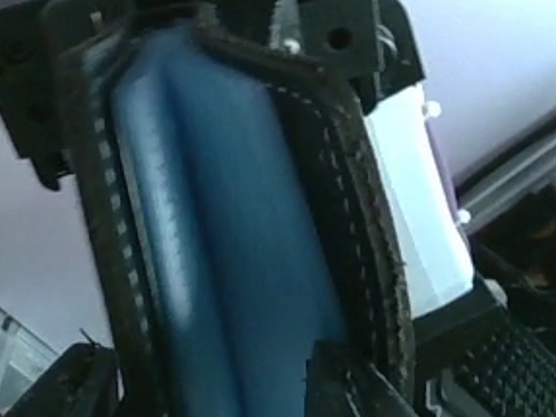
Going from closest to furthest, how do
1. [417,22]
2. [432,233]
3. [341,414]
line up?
[341,414] → [432,233] → [417,22]

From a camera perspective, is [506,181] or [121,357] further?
[506,181]

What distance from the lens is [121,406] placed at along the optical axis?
0.09m

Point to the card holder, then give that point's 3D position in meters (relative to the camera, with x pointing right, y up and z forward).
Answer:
[235, 274], at (-0.005, -0.008, 0.091)

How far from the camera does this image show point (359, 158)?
0.09m

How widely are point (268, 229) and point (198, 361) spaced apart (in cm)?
1.7

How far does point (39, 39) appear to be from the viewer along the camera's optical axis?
0.568ft

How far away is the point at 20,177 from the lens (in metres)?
0.73

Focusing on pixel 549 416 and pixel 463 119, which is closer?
pixel 463 119

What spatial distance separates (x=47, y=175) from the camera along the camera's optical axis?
209mm

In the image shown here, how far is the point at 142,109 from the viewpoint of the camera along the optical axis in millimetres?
90

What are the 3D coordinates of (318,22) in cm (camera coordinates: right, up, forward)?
(1.1, 5.0, 20.0)

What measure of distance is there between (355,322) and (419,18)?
618 millimetres

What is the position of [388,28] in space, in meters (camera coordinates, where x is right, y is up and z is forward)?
(0.041, 0.067, 0.279)

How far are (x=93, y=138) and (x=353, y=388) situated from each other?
0.04 meters

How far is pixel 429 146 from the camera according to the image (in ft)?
1.17

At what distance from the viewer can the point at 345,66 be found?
20.5 cm

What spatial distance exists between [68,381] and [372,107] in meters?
0.15
